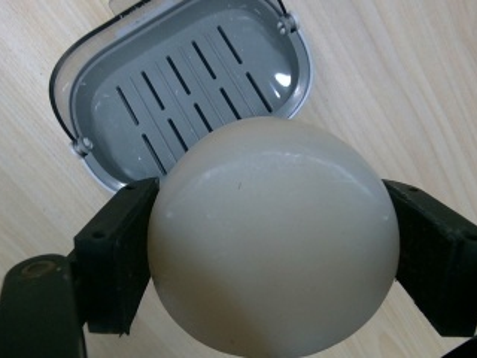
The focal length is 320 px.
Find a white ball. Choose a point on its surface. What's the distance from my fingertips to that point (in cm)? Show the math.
Where the fingertips would meet: at (263, 203), depth ≈ 11.2 cm
White ball: at (275, 228), depth ≈ 7.7 cm
Ahead = object depth − fingertip depth = 7.7 − 11.2 = -3.5 cm
Right of the fingertips ≈ 0.0 cm
Down from the fingertips ≈ 0.3 cm
Distance = √(ahead² + right² + down²) = √((-3.5)² + 0.0² + 0.3²) = 3.5 cm
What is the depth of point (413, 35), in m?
0.22
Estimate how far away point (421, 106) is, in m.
0.23
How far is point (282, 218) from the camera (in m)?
0.08
